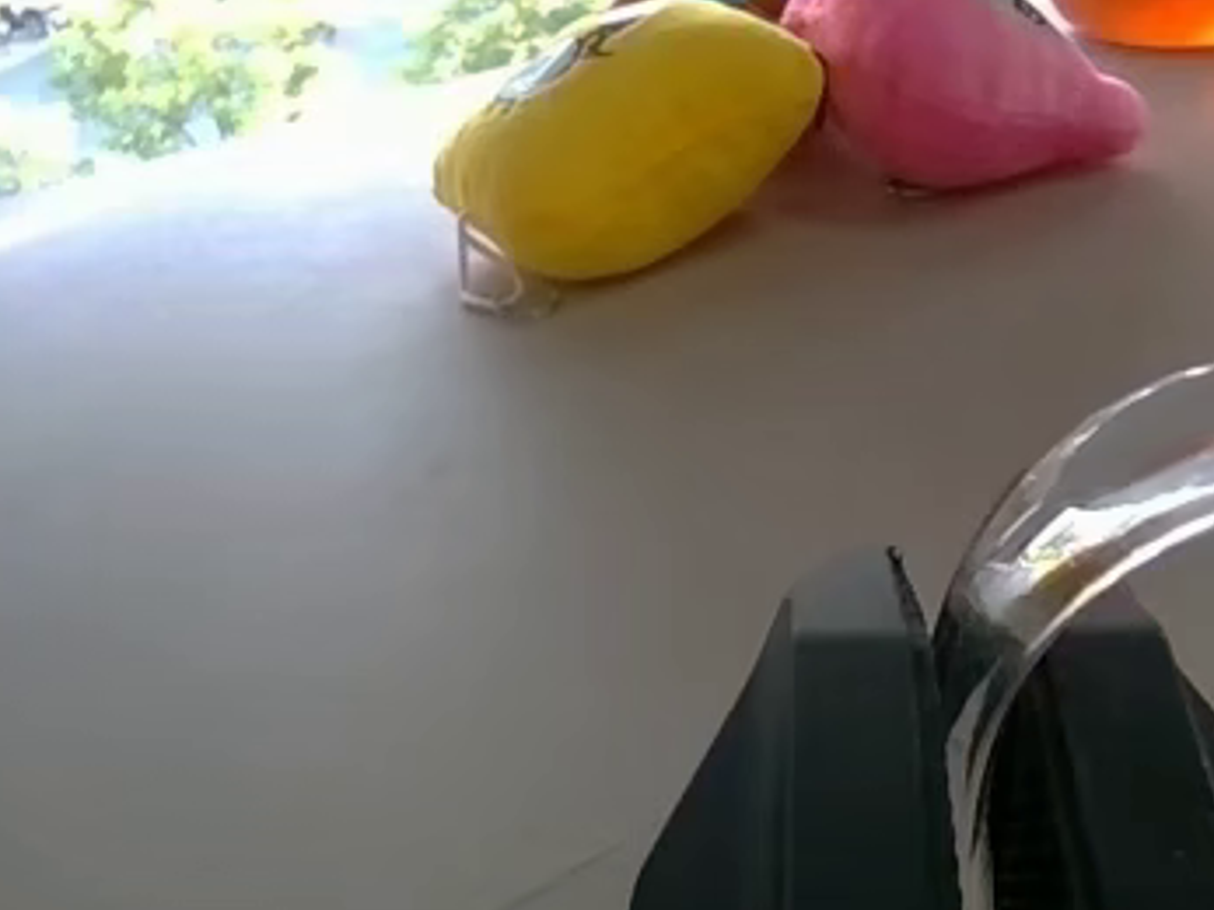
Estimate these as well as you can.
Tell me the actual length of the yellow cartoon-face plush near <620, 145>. 8.6 centimeters
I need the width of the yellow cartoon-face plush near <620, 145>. 5.9 centimeters
